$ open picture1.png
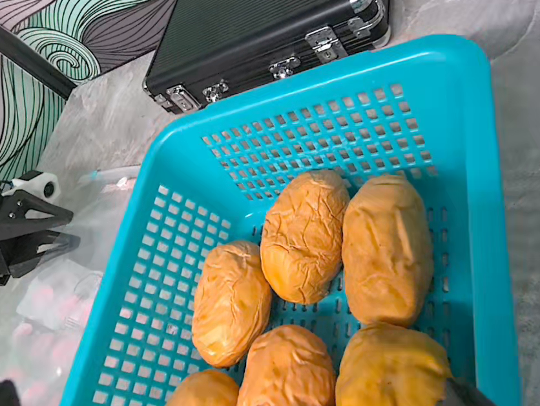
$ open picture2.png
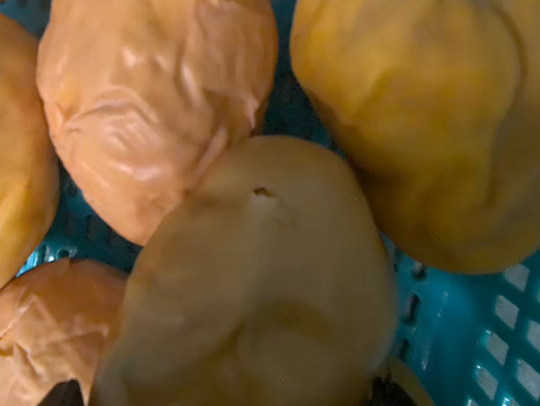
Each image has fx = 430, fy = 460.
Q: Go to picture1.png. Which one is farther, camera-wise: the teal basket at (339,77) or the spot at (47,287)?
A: The spot at (47,287)
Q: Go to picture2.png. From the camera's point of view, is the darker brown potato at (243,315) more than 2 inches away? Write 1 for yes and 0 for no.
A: 1
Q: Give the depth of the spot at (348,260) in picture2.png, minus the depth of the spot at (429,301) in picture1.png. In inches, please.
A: -8.1 inches
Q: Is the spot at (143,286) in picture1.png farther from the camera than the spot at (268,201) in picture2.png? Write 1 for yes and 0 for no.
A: 1
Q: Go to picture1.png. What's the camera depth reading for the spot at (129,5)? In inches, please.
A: 27.2 inches
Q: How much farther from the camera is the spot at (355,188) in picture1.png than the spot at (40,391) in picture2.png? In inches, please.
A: 9.5 inches
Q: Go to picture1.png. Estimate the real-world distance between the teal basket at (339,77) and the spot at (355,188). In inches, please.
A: 4.0 inches
